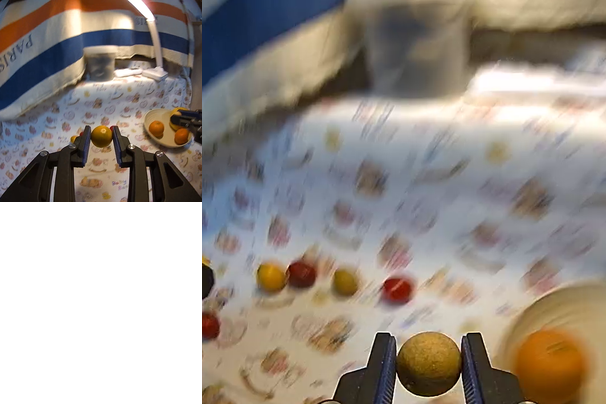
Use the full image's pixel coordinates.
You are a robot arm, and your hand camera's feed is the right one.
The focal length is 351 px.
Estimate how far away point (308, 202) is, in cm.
32.2
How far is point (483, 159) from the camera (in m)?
0.247
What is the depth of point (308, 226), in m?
0.337
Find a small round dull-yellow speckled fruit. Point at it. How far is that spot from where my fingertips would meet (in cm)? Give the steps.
Where the fingertips would meet: at (431, 349), depth ≈ 12.9 cm
Small round dull-yellow speckled fruit: at (429, 362), depth ≈ 11.0 cm
Ahead = object depth − fingertip depth = 11.0 − 12.9 = -1.9 cm
Right of the fingertips ≈ -0.1 cm
Down from the fingertips ≈ -0.1 cm
Distance = √(ahead² + right² + down²) = √((-1.9)² + (-0.1)² + (-0.1)²) = 1.9 cm
